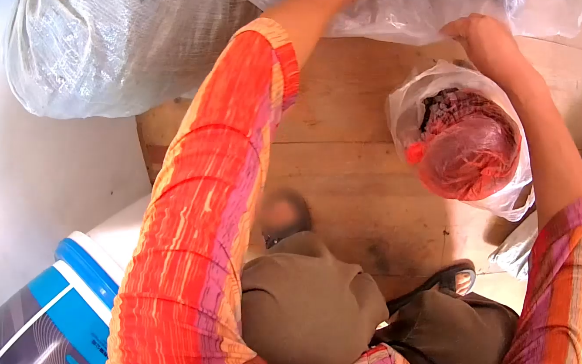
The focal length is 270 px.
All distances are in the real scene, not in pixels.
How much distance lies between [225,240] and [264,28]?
170 millimetres

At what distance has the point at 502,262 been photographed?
40.1 centimetres

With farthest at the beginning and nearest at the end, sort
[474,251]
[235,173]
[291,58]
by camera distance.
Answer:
[474,251], [291,58], [235,173]

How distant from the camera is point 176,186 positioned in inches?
6.51

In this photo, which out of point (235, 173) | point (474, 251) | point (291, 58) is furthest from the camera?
point (474, 251)

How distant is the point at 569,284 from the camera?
125 millimetres

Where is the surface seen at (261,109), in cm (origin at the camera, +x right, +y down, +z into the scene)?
(-2.4, -5.5, 20.1)

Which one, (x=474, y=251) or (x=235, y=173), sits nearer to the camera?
(x=235, y=173)

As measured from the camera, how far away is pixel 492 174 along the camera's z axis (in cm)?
24.4

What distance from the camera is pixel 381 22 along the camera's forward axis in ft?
1.01

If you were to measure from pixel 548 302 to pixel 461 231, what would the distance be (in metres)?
0.36

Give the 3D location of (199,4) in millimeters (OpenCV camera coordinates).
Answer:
(-118, -206, 254)

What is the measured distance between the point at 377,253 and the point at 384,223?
3.14 inches

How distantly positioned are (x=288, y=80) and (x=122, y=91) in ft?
0.60

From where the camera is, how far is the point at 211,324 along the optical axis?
13.7 cm

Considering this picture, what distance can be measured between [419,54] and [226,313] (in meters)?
0.45

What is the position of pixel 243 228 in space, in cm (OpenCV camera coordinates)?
(-3.4, 3.3, 18.3)

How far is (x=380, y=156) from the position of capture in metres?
0.47

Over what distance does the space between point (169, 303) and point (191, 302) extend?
0.042 ft

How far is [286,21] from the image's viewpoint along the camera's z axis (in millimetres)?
253

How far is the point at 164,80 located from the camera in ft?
0.92
